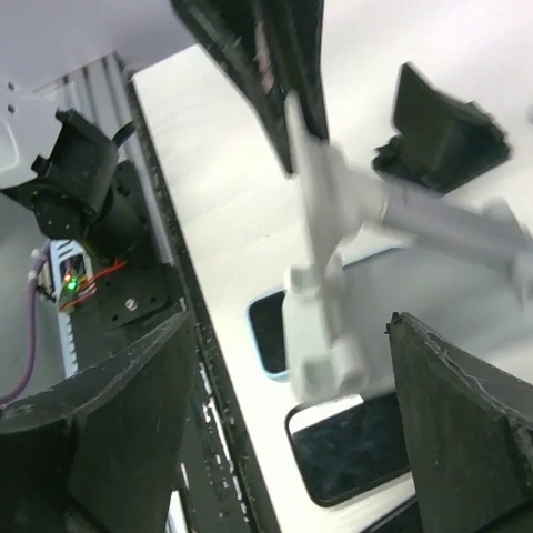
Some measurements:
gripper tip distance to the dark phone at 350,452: 0.236 m
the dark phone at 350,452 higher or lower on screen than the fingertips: lower
